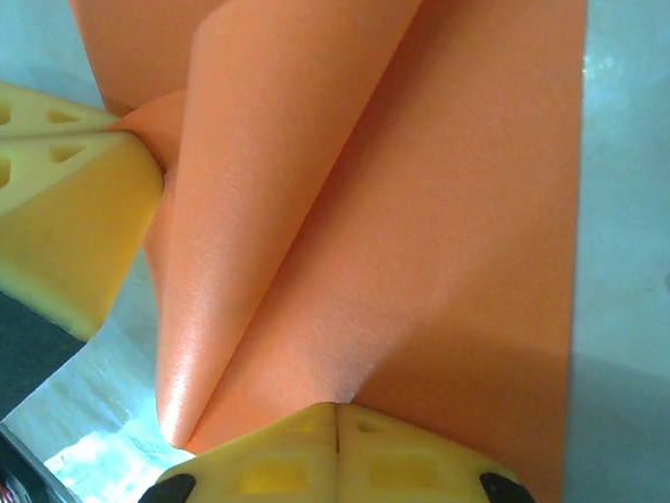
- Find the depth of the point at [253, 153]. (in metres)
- 0.068 metres or so.
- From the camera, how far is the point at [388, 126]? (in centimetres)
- Somewhere near 6.4 centimetres.
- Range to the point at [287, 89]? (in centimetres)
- Approximately 6.2 centimetres.
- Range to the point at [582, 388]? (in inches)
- 2.4 inches from the camera.
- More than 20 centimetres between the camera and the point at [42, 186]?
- No
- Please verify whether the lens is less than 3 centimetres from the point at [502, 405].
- No
